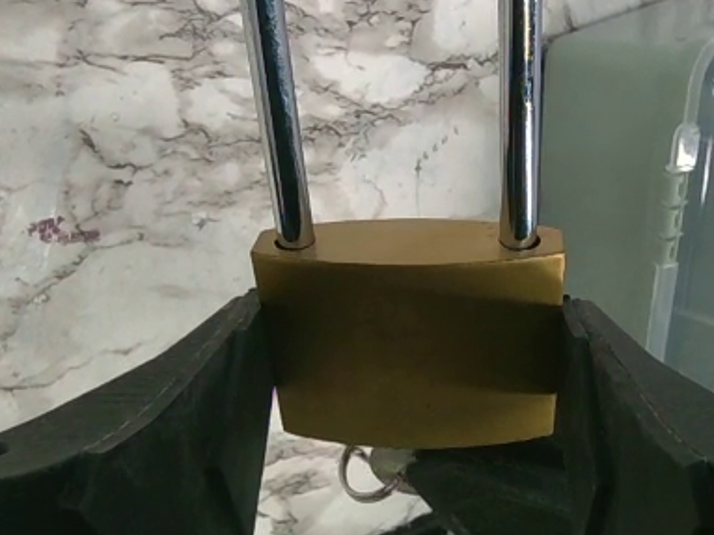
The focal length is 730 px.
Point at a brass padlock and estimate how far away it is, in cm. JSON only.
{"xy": [412, 330], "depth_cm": 13.4}
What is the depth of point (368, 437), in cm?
14.6
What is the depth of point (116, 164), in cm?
27.3
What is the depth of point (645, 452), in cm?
7.8
